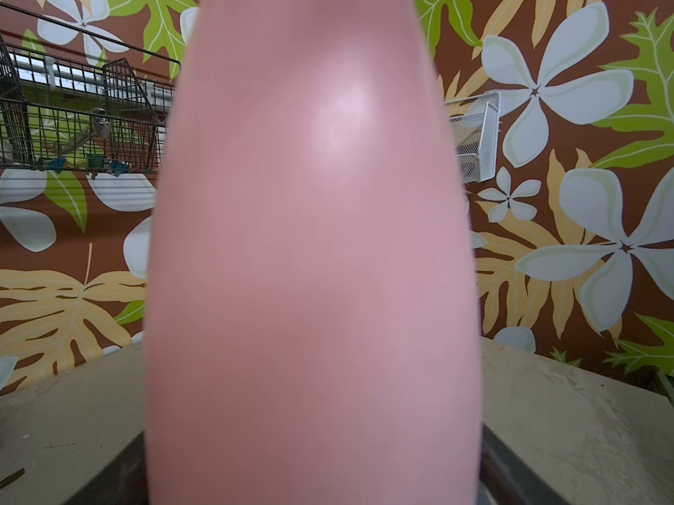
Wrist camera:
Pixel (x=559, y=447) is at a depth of 34.8 cm.
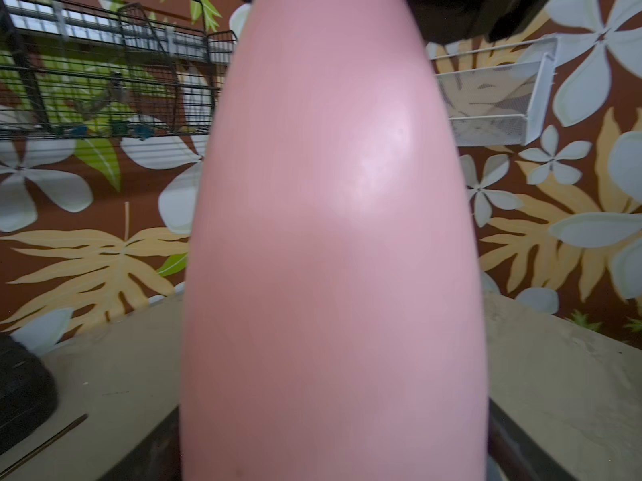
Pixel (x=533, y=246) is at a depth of 51.5 cm.
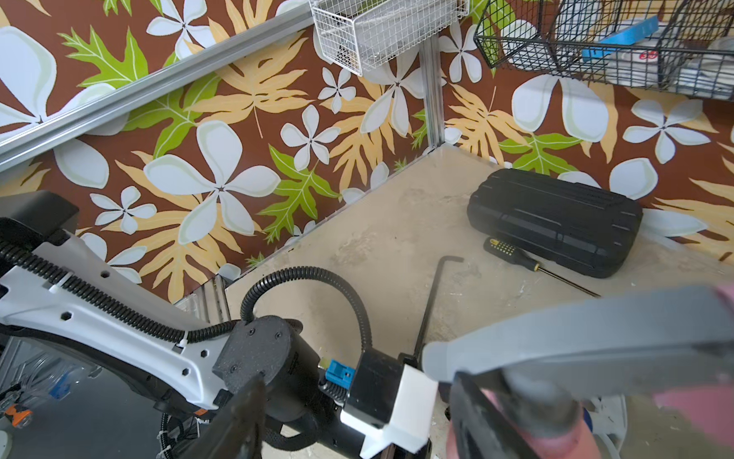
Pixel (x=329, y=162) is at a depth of 73.5 cm.
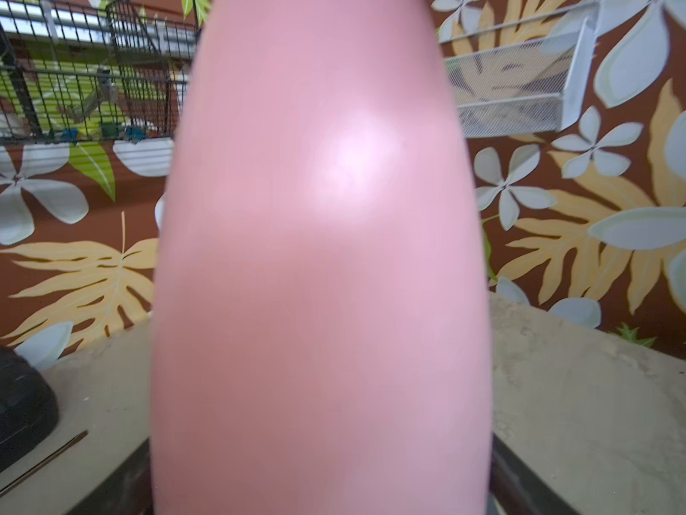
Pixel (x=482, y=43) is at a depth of 51.1 cm.
